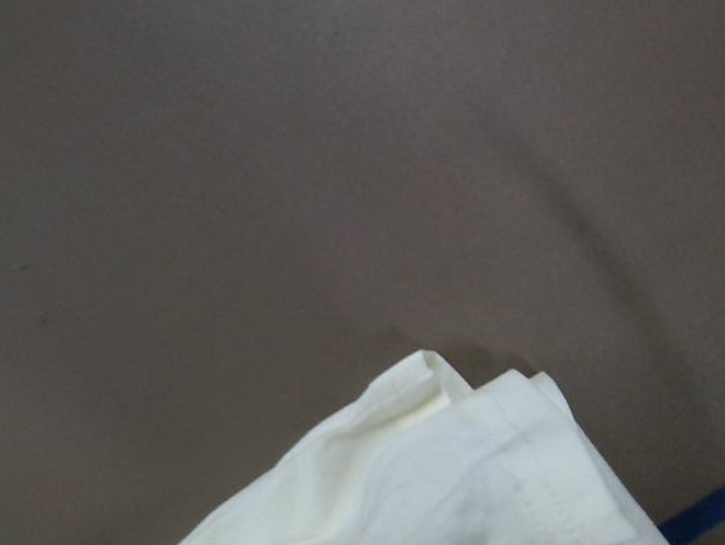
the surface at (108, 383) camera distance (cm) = 24.2
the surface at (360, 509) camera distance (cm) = 21.1
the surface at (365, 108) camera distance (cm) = 22.7
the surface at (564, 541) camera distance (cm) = 18.2
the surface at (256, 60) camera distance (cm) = 23.0
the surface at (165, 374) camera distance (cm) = 23.9
